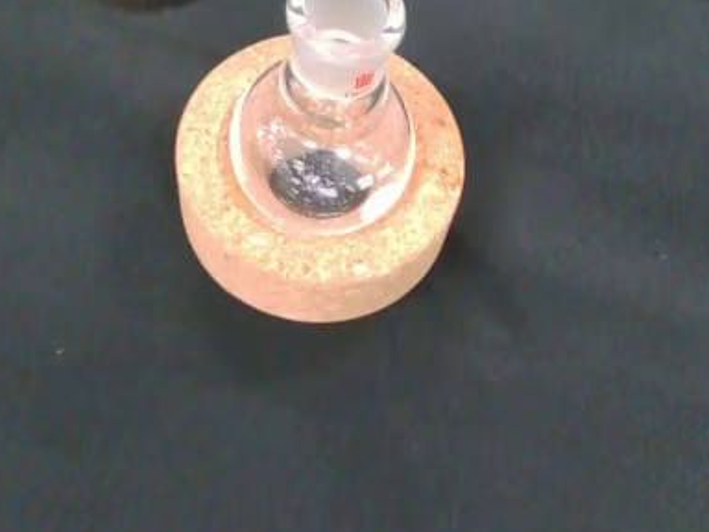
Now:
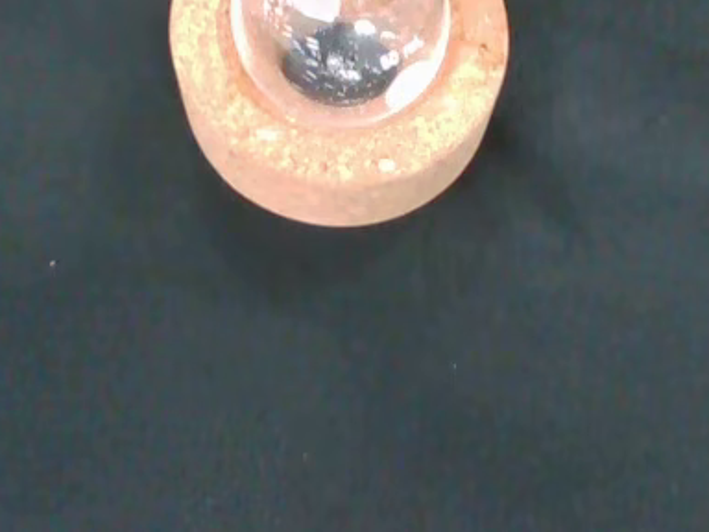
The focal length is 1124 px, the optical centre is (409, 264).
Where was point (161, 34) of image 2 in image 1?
[162, 154]
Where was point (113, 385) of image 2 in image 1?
[111, 460]
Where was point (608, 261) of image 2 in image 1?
[549, 357]
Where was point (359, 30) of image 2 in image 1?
[337, 155]
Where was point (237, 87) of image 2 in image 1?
[232, 200]
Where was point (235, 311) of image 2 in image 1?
[221, 395]
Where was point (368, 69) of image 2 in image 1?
[344, 187]
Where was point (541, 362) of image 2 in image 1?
[491, 445]
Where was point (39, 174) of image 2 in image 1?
[51, 273]
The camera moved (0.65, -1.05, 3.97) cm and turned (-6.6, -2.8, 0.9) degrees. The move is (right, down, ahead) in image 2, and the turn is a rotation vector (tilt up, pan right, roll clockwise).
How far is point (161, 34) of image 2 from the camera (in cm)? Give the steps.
Same point in image 1: (162, 154)
Lens distortion: small
Corrected for the turn = (162, 154) rotated by (6.6, 2.8, -0.9) degrees = (212, 26)
Parallax in x = 212 - 161 = 51 px
Pixels from centre = 212 - 409 = -197 px
Depth = (focal length · move right - pixels from centre · move ahead) / parallax = (1124 · 0.65 - (-197) · 3.97) / 51 = (730.6 - (-782.09)) / 51 = 1512.69 / 51 = 29.7 cm
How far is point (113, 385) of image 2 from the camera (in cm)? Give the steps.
Same point in image 1: (111, 460)
Lens distortion: small
Corrected for the turn = (111, 460) rotated by (6.6, 2.8, -0.9) degrees = (175, 331)
Parallax in x = 175 - 113 = 62 px
Pixels from centre = 175 - 409 = -234 px
Depth = (focal length · move right - pixels from centre · move ahead) / parallax = (1124 · 0.65 - (-234) · 3.97) / 62 = (730.6 - (-928.98)) / 62 = 1659.58 / 62 = 26.8 cm
